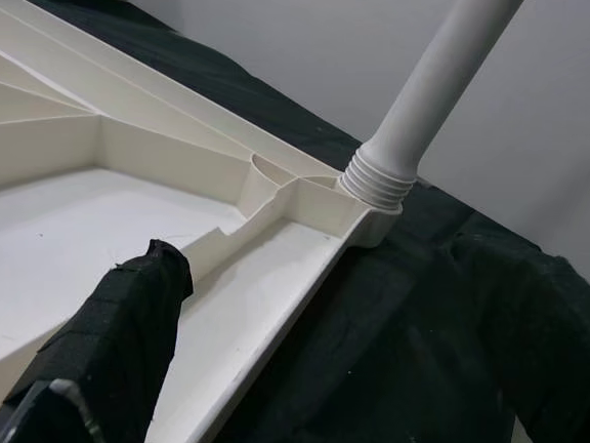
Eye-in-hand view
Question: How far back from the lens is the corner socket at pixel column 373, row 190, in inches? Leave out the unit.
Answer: 12.6

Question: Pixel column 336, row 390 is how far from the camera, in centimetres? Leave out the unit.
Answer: 19.6

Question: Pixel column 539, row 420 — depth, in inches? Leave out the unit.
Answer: 2.9

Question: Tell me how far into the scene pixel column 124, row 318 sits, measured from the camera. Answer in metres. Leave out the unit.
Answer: 0.067

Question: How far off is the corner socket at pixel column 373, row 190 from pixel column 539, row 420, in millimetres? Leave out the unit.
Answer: 255

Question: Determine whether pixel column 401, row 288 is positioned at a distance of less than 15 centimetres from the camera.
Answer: no

